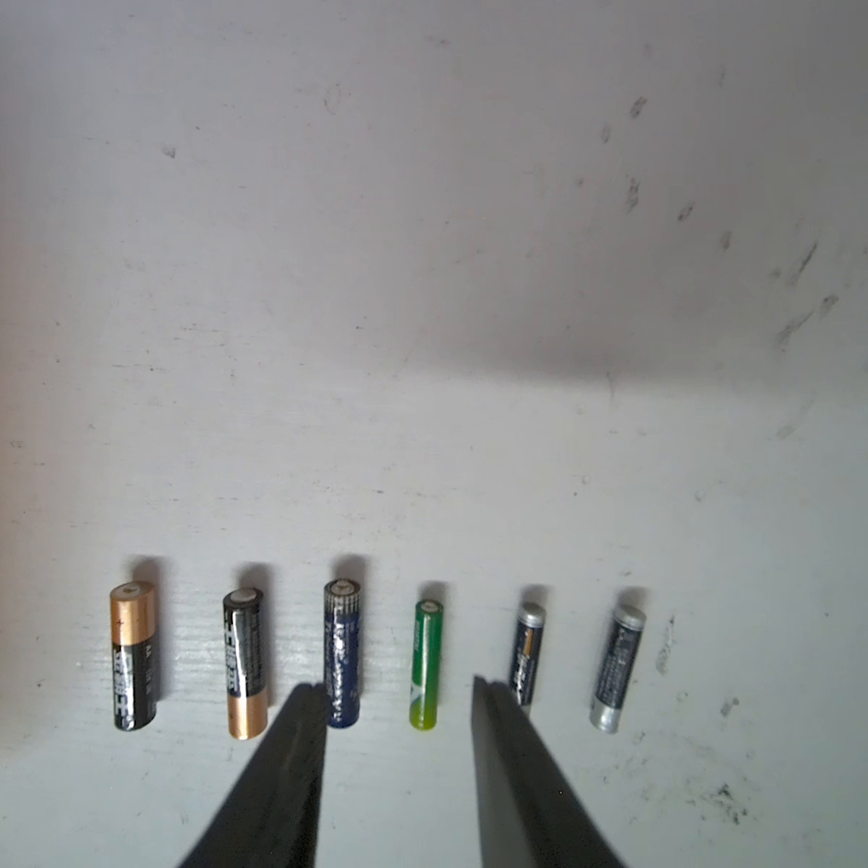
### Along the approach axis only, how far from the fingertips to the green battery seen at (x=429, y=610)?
Approx. 0.064 m.

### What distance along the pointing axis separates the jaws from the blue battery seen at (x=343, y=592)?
Approx. 0.065 m.

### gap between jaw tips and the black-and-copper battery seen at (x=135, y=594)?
Approx. 0.118 m.

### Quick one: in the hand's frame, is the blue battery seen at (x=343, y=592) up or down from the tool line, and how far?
Down 0.034 m.

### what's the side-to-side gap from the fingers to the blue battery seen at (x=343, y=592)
Left 0.018 m.

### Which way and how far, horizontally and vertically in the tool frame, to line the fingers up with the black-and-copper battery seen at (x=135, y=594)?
Left 0.091 m; down 0.036 m.

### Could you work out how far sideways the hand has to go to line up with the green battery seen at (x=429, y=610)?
Right 0.012 m.

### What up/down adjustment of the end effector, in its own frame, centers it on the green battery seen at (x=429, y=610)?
Down 0.041 m.

